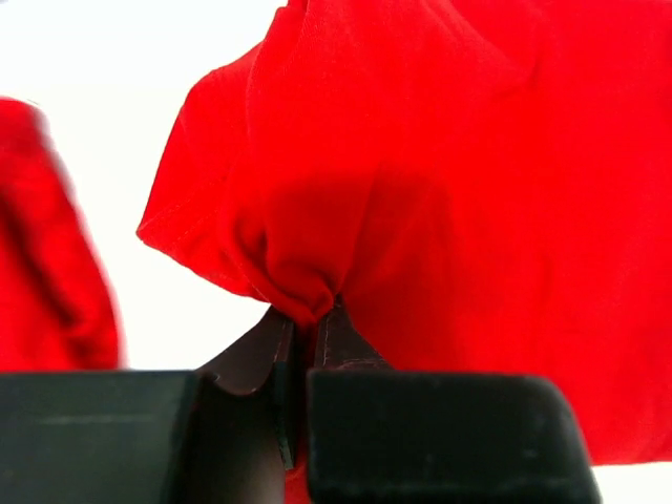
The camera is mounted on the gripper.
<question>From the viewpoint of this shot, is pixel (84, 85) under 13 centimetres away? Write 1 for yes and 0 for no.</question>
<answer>0</answer>
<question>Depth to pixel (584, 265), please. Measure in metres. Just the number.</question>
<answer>0.188</answer>
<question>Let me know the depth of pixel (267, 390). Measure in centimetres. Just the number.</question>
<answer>6.8</answer>
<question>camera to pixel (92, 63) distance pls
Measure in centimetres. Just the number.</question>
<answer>22.9</answer>
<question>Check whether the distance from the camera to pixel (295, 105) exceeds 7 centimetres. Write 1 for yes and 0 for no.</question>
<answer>1</answer>
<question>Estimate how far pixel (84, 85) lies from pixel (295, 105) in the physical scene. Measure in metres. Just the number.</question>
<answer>0.154</answer>
